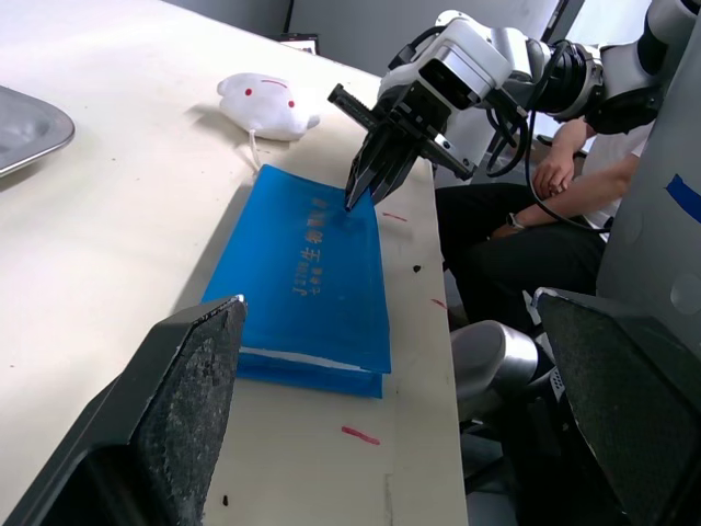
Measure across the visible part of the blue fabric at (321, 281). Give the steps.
Physical size ≈ 8.7 cm
Opposite edges: (218, 265), (383, 291)
Size in pixels = sqrt((383 - 218)^2 + (291 - 265)^2) = 167 px
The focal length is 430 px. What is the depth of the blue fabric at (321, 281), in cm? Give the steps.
Distance from the camera = focal length * physical size / size in pixels = 430 * 8.7 / 167 = 22.4 cm
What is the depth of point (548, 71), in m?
0.34
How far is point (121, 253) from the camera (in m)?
0.21
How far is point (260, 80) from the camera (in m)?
0.36
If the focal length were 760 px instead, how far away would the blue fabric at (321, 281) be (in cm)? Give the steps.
Distance from the camera = focal length * physical size / size in pixels = 760 * 8.7 / 167 = 39.6 cm
